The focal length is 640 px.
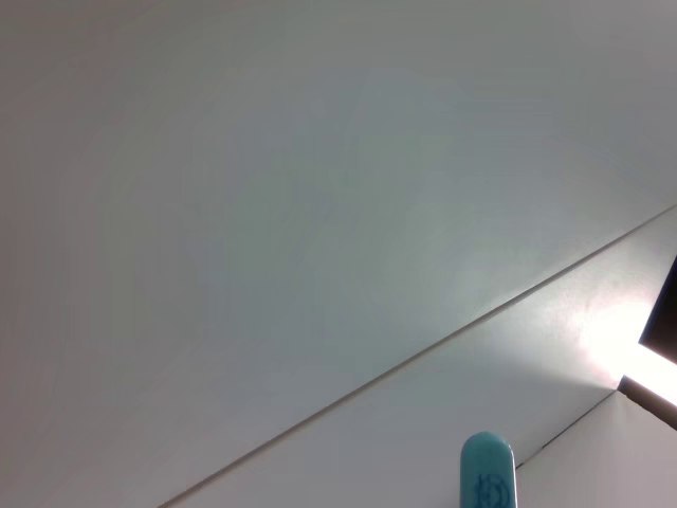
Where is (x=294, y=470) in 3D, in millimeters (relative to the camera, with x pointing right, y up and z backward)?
(-32, -184, -557)

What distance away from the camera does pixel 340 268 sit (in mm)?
464

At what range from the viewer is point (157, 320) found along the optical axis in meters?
0.39

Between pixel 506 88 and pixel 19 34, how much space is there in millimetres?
334

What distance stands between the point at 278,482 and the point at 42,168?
13.80 inches

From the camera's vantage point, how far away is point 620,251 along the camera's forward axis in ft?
2.50

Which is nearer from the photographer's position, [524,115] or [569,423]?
[524,115]

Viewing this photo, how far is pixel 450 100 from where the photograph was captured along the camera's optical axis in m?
0.45

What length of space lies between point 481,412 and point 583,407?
320 mm

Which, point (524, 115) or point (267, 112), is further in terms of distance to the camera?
point (524, 115)

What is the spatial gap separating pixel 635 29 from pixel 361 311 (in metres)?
0.33

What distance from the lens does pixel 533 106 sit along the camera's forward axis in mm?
512

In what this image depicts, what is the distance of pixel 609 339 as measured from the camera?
90.2 centimetres

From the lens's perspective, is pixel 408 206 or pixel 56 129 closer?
pixel 56 129

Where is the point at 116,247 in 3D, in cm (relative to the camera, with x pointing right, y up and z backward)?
(-11.5, 0.5, -34.8)

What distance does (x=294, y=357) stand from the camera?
48.3 centimetres

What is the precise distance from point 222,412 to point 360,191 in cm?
18.6

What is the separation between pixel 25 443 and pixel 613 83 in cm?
53.1

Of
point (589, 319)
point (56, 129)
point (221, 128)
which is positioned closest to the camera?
point (56, 129)

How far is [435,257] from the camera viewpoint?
53.3cm

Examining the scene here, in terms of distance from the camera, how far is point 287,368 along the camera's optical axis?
48.5 cm

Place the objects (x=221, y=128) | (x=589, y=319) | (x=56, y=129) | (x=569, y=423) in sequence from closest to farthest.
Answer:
(x=56, y=129) < (x=221, y=128) < (x=589, y=319) < (x=569, y=423)

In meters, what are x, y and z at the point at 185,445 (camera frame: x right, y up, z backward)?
(-0.103, -0.133, -0.457)
